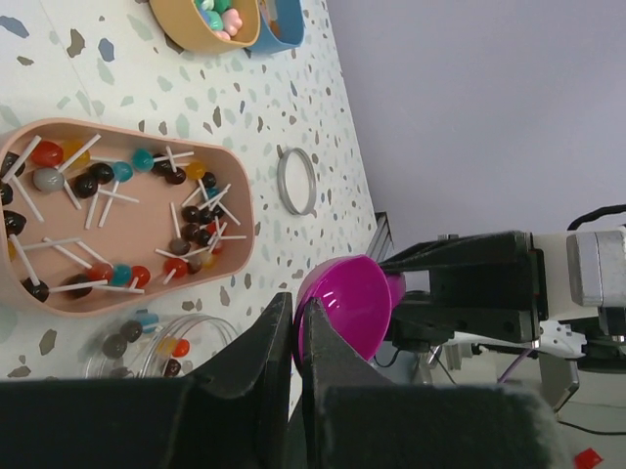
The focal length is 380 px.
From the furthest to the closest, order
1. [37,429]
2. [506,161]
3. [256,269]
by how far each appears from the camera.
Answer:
1. [506,161]
2. [256,269]
3. [37,429]

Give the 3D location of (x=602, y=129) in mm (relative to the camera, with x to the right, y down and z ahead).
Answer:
(471, -180, 628)

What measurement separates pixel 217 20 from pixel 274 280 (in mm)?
267

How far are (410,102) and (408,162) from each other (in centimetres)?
11.9

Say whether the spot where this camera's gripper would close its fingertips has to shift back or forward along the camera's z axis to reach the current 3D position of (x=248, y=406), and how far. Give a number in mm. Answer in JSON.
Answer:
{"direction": "back", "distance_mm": 106}

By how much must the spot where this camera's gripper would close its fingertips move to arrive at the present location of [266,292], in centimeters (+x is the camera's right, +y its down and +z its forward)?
(-5.0, 3.6, 27.1)

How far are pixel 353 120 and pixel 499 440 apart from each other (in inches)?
30.30

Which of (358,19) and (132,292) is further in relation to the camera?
(358,19)

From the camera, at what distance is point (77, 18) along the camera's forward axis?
24.2 centimetres

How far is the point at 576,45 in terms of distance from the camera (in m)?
0.584

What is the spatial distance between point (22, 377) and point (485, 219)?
77.1cm

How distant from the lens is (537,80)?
0.625 metres

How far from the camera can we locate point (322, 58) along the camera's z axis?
597 mm

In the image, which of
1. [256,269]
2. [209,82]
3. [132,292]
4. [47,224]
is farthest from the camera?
[256,269]

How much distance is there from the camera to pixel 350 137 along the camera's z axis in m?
0.697

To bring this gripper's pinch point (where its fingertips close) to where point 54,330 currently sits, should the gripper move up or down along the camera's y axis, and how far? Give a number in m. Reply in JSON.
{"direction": "down", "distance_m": 0.030}

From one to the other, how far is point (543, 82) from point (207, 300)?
2.072ft

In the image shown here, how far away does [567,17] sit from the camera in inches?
22.50

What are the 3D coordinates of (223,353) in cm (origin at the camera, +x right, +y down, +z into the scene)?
(-2.2, 2.7, 8.8)

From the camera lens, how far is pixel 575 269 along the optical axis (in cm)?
22.0

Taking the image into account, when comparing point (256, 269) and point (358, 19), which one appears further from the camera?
point (358, 19)

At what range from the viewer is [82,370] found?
0.761ft

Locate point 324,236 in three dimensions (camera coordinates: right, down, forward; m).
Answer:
(0.007, -0.001, 0.566)

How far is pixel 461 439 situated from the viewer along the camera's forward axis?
0.030m

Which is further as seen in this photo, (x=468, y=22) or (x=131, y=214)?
(x=468, y=22)

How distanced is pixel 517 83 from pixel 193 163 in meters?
0.580

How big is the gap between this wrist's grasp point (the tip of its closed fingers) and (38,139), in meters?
0.156
